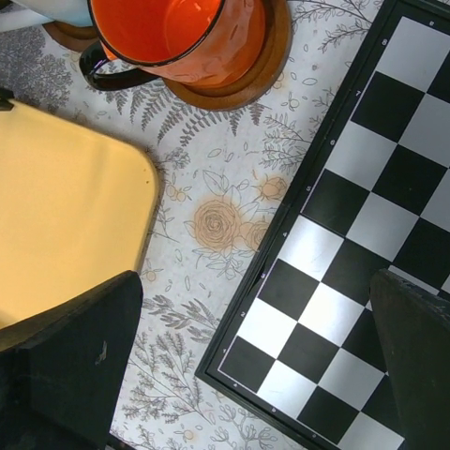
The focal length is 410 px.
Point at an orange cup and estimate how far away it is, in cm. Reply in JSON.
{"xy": [208, 58], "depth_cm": 23.4}
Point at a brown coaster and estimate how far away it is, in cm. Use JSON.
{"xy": [219, 98], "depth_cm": 30.5}
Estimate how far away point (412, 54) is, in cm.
25.6
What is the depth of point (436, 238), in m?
0.266
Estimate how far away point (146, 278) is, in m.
0.355
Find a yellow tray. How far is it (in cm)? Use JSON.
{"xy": [9, 222], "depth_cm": 38.9}
